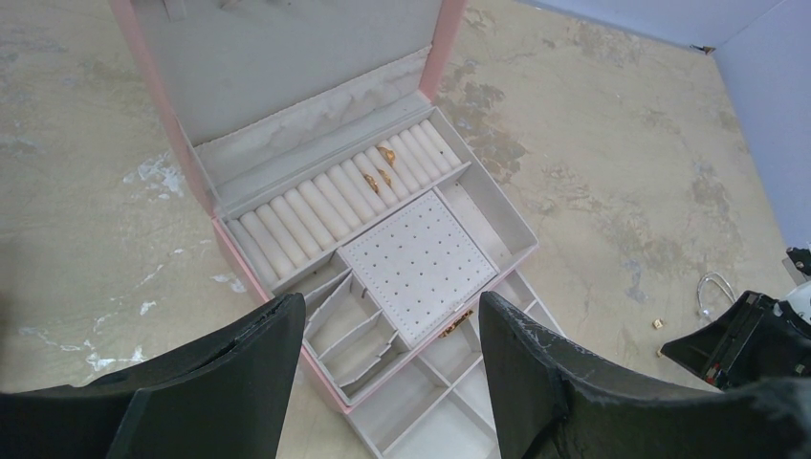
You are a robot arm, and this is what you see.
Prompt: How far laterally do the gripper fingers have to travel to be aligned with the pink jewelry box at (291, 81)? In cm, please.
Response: Left by 7 centimetres.

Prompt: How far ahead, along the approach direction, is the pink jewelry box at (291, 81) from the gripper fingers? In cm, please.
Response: About 18 centimetres.

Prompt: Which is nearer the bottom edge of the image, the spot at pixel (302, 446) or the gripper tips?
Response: The spot at pixel (302, 446).

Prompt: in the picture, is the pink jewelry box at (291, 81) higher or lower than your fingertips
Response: Higher.

